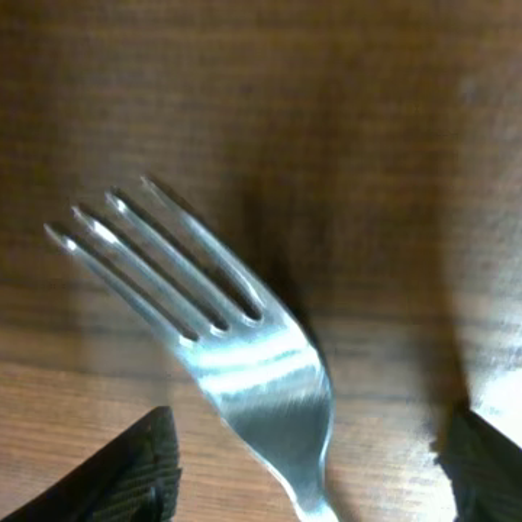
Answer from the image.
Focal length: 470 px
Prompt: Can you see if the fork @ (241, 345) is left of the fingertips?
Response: Yep

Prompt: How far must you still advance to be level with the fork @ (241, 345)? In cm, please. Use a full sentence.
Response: Projected onto the approach axis, the distance from the fingertips to the fork @ (241, 345) comes to 0.8 centimetres.

